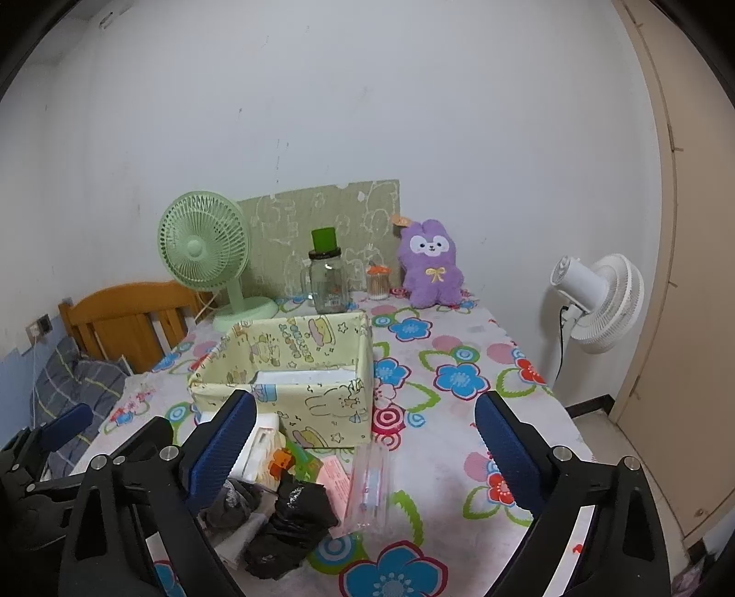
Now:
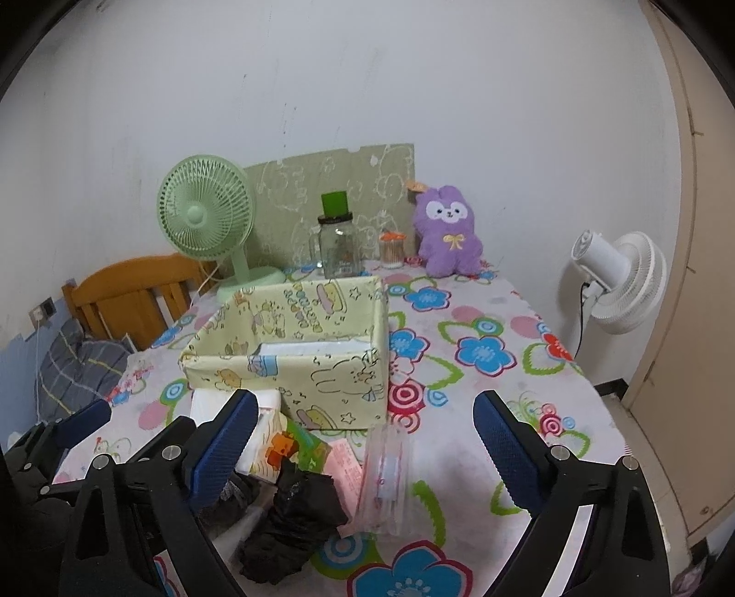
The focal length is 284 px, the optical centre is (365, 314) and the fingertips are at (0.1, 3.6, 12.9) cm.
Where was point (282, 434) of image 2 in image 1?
[282, 450]
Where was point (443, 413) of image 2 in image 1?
[422, 433]
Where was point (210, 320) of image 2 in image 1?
[213, 351]
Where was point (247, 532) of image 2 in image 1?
[252, 534]
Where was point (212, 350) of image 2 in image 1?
[217, 377]
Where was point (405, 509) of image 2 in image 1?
[387, 514]
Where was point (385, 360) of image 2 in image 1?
[369, 387]
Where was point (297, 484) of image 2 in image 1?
[295, 491]
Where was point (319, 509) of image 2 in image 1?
[314, 513]
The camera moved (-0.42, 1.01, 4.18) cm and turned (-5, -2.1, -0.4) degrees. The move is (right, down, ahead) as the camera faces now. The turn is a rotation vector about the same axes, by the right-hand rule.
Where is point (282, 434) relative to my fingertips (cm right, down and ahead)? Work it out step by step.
Same point in image 1: (282, 450)
Lens distortion: too large to triangulate
Depth ≈ 18.5 cm
Right of the camera ≈ -6.0 cm
Down from the camera ≈ 8.6 cm
From the fingertips = (right, down, depth) - fingertips = (-6.0, 8.6, 18.5) - (0.1, 3.6, 12.9) = (-6.1, 5.0, 5.6) cm
Between the fingers? no
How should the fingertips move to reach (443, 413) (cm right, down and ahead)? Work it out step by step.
Same point in image 1: (422, 433)
Lens distortion: too large to triangulate
Depth ≈ 26.6 cm
Right of the camera ≈ 7.9 cm
Down from the camera ≈ 10.0 cm
From the fingertips = (right, down, depth) - fingertips = (7.9, 10.0, 26.6) - (0.1, 3.6, 12.9) = (7.8, 6.4, 13.7) cm
Between the fingers? no
